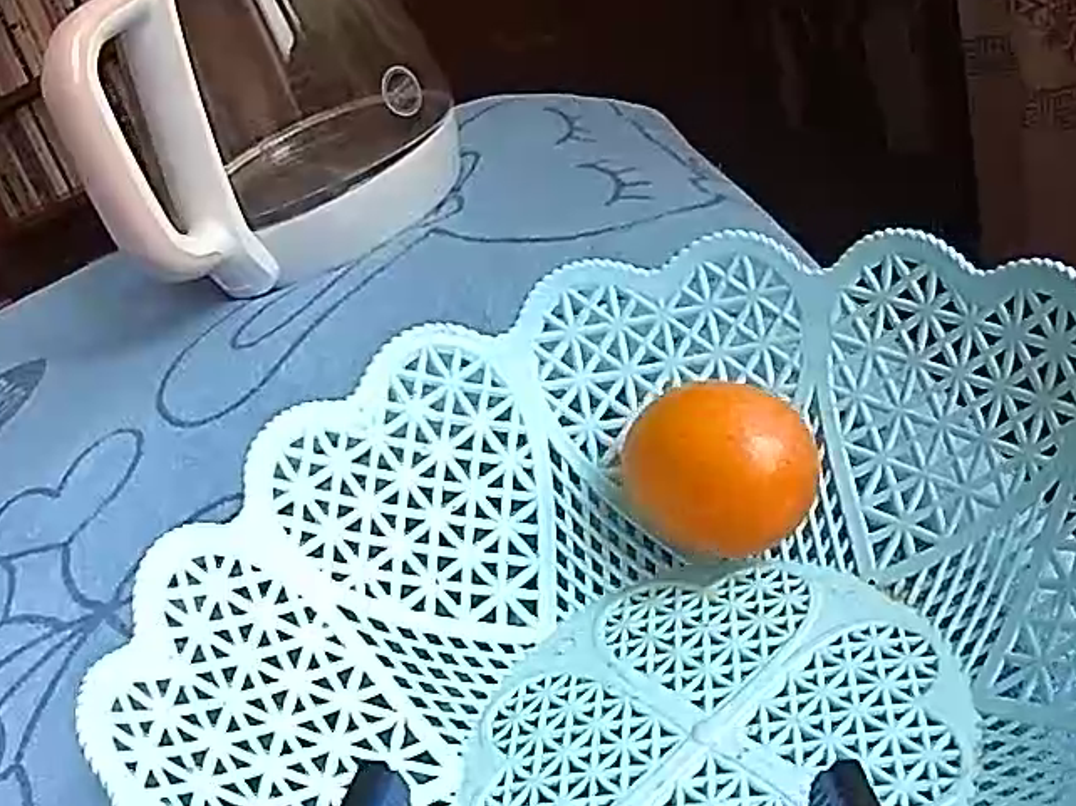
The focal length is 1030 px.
(1) Judging by the image, how wide do you think the orange located at (718, 465) is?
(A) 4.3 cm
(B) 9.2 cm
Solution: A
(2) Estimate how far the pale blue lattice basket located at (1034, 600) lies from the orange located at (718, 465) in the physical scene.
(A) 7.1 cm
(B) 4.7 cm
Solution: A
